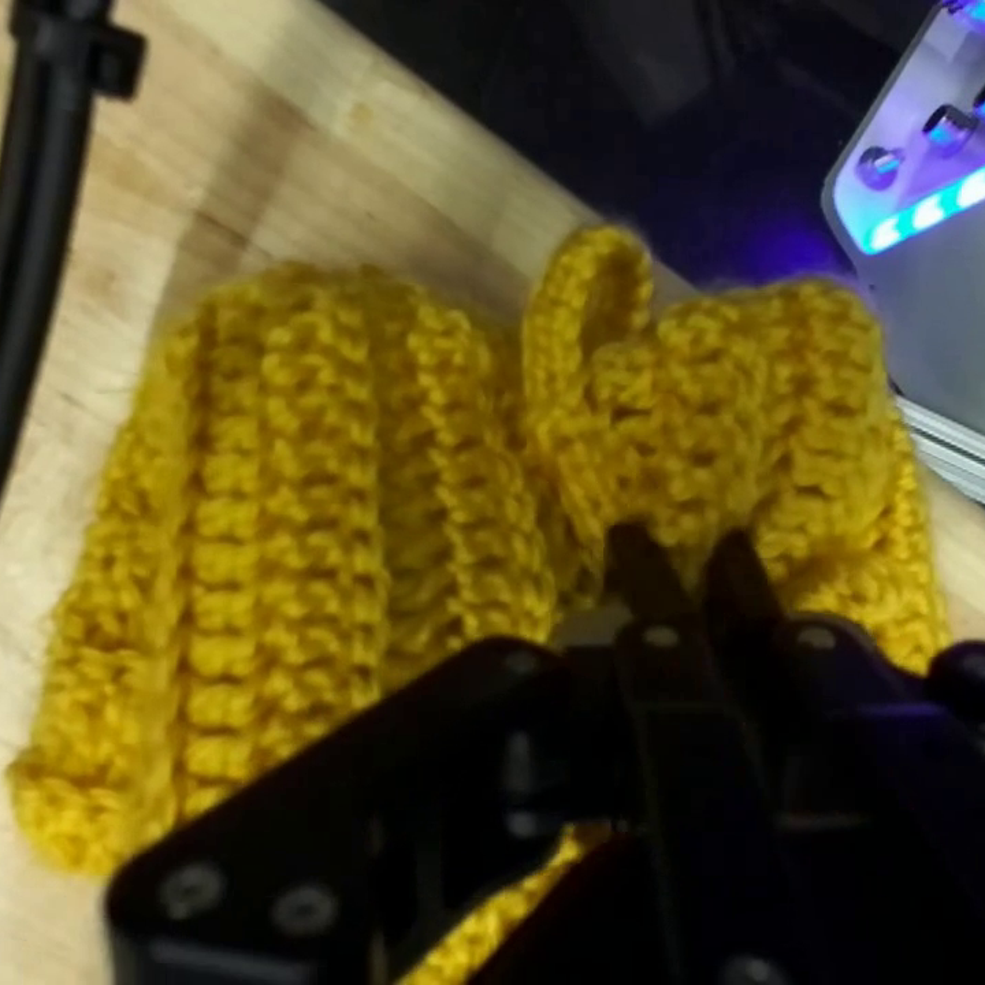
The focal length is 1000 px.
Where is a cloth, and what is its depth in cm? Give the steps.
Pixel: (286, 520)
Endpoints: (56, 603), (891, 394)
Size in pixels = √((891 - 56)² + (603 - 394)²) = 861 px
True size ≈ 14.6 cm
Depth = focal length × true size / size in pixels = 1000 × 14.6 / 861 = 17.0 cm
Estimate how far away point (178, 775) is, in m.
0.147
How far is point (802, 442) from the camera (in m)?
0.166
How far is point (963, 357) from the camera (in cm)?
36.8
